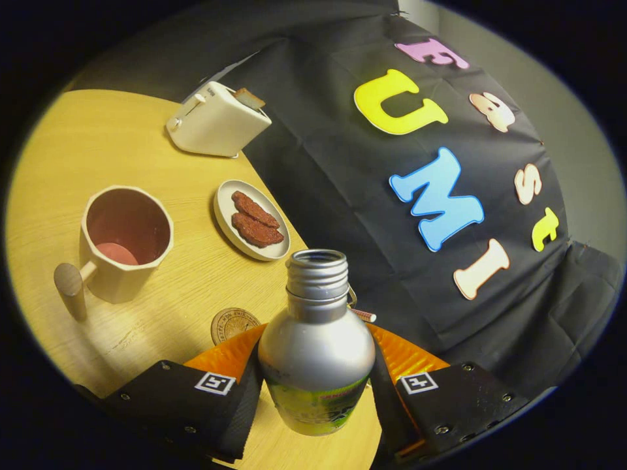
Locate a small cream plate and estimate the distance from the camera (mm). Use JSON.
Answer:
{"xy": [224, 219], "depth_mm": 328}

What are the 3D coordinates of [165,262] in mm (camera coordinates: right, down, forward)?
(-180, 36, 213)

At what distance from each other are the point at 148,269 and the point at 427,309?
2.861 ft

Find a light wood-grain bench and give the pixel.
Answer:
(93, 143)

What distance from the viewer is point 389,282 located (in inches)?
27.90

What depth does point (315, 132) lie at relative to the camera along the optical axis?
2.089ft

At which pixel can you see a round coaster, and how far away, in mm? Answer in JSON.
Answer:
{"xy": [231, 322], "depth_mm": 233}

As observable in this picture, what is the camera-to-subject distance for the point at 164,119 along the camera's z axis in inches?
14.96

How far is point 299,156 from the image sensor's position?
26.07 inches

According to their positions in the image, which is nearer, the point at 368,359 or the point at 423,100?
the point at 368,359

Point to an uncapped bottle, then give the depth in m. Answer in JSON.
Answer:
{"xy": [316, 346], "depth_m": 0.085}

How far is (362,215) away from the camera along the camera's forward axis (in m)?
0.675

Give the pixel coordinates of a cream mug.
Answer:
[121, 244]

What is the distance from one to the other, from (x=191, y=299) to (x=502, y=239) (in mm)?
981

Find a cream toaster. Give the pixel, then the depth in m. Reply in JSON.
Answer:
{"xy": [217, 121], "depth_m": 0.334}

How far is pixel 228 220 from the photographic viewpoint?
14.21 inches

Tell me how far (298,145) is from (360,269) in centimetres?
52.5

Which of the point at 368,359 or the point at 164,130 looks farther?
the point at 164,130

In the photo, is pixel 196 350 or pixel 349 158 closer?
pixel 196 350

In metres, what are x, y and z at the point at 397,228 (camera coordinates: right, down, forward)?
(0.275, -0.028, 0.667)

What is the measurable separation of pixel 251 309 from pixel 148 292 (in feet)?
0.487

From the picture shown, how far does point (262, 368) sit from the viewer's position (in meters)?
0.094

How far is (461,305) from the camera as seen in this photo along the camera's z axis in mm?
676
